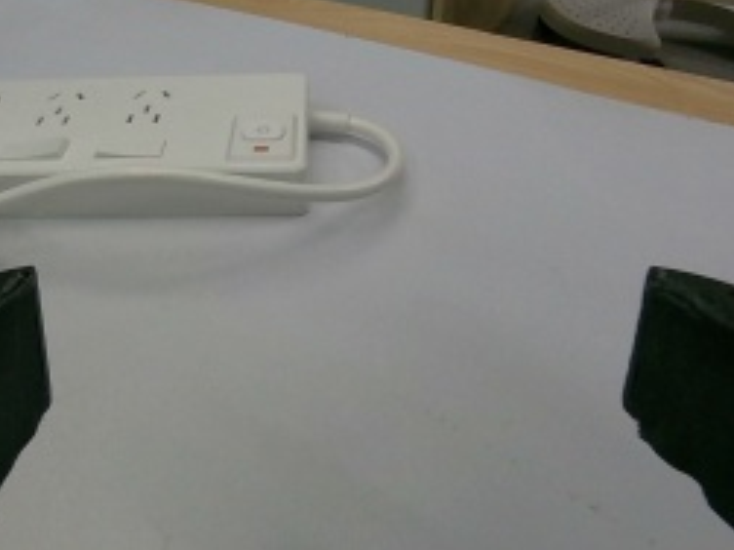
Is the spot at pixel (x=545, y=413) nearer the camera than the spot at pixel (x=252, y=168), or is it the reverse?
The spot at pixel (x=545, y=413).
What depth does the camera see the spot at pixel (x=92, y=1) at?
45 centimetres.
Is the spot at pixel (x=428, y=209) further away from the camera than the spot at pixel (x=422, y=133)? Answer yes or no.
No.
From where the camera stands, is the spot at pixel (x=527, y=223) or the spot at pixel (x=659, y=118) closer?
The spot at pixel (x=527, y=223).
